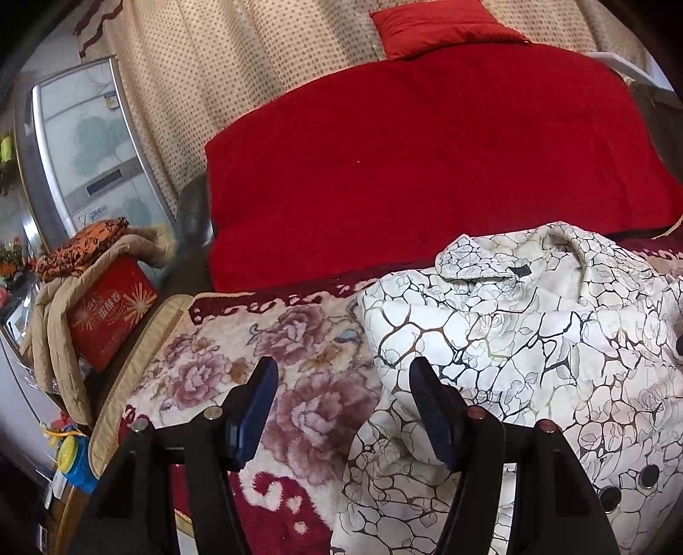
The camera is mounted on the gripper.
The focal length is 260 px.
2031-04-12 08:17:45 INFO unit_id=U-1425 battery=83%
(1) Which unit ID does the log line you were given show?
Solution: U-1425
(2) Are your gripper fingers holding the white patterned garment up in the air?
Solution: No, it's lying on the sofa.
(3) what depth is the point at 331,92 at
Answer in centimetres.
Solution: 51.8 cm
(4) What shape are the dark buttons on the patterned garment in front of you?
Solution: Round
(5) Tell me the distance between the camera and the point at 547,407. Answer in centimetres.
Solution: 14.2 cm
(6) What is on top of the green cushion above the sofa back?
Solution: The cushion above the sofa back is red, not green, and nothing is on top of it.
